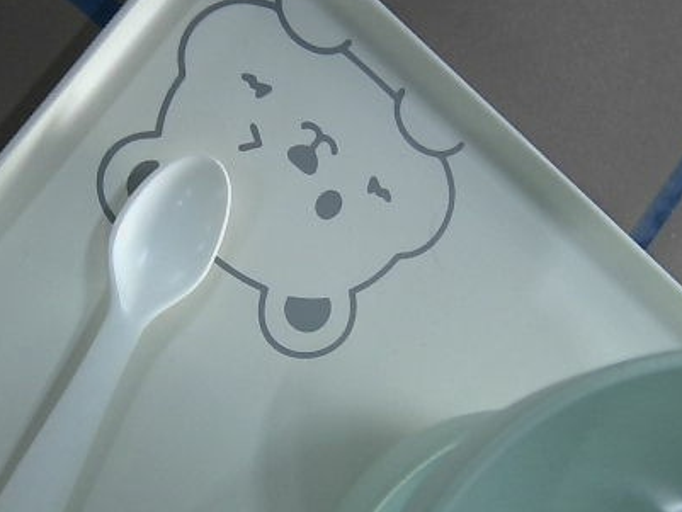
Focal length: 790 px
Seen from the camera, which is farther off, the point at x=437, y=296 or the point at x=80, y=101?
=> point at x=437, y=296
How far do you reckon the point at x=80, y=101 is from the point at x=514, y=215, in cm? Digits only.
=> 15.7
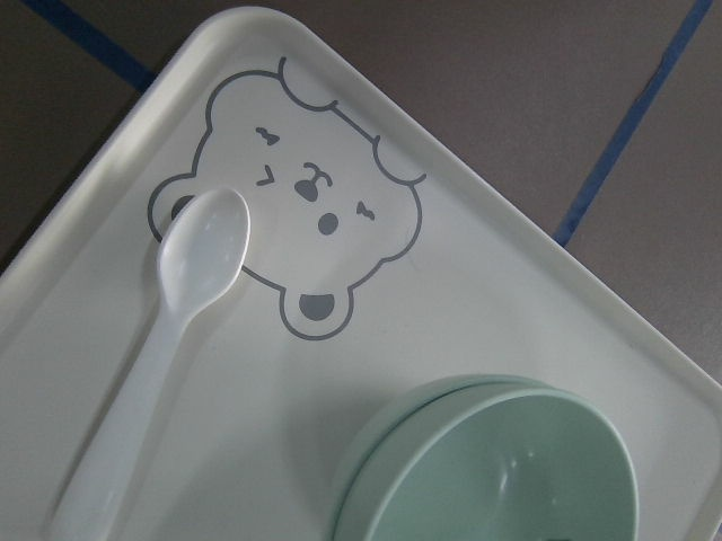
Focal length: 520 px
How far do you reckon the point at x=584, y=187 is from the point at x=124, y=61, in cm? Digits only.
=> 23.4
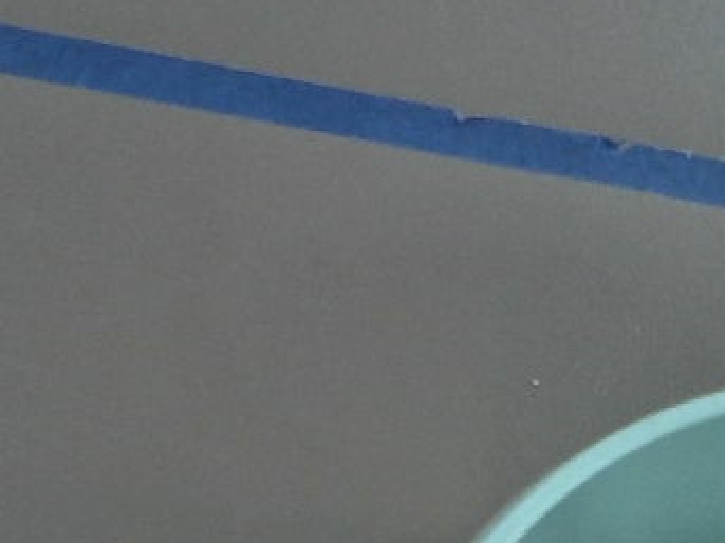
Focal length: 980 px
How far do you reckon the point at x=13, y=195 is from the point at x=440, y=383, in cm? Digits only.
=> 9.1
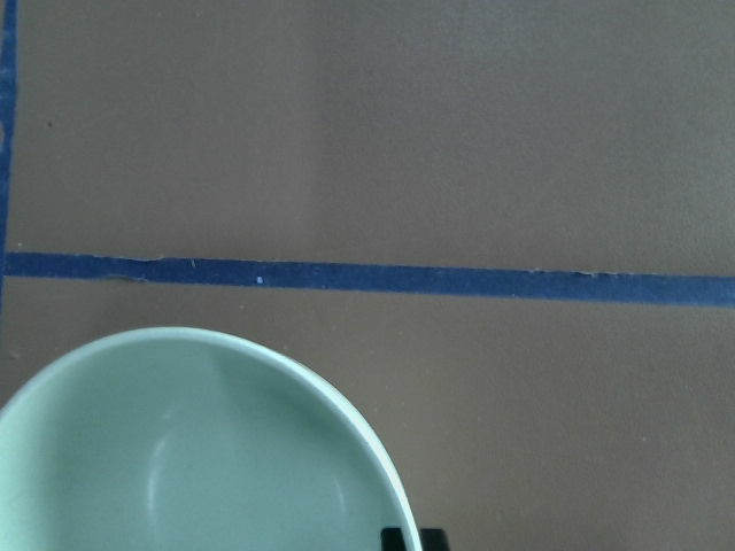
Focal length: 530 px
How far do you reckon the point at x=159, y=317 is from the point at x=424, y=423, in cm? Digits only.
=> 10.8
